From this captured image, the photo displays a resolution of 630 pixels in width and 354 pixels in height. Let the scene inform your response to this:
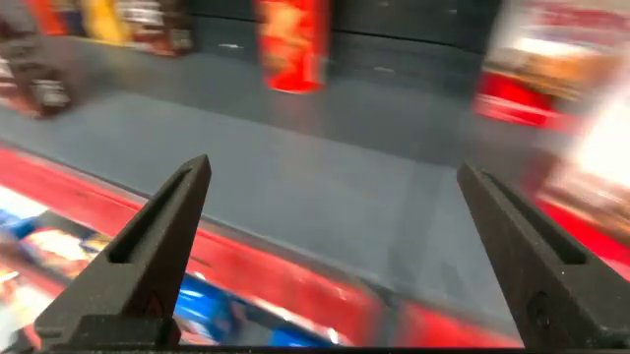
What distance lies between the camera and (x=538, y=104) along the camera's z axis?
34.8 cm

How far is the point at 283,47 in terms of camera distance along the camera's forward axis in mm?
378

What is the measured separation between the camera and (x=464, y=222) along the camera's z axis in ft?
0.812

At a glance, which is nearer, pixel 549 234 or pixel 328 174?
pixel 549 234

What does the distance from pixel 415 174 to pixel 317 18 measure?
212 mm

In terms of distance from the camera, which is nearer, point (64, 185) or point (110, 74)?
point (64, 185)

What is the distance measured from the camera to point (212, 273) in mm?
252

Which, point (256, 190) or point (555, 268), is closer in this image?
point (555, 268)

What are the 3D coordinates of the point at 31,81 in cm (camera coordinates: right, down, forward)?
(-30.6, -10.5, 34.7)

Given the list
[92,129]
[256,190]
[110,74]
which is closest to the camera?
[256,190]

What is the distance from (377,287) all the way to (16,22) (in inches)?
16.85

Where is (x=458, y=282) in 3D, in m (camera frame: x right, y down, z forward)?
(0.092, 0.067, 0.204)

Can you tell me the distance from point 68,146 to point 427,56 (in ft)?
1.376

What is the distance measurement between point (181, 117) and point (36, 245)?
0.506m

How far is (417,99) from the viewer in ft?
1.277

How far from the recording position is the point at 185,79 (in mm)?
439

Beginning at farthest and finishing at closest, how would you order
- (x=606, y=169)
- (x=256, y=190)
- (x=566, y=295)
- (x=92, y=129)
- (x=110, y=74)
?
(x=110, y=74) → (x=92, y=129) → (x=256, y=190) → (x=606, y=169) → (x=566, y=295)

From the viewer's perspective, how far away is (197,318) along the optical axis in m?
0.454

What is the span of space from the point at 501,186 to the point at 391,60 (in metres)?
0.359

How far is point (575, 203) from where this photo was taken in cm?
21.4

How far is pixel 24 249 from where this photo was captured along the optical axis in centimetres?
64.2

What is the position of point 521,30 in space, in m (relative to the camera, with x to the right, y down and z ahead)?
(0.211, -0.149, 0.326)

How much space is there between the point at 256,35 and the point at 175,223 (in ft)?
1.424
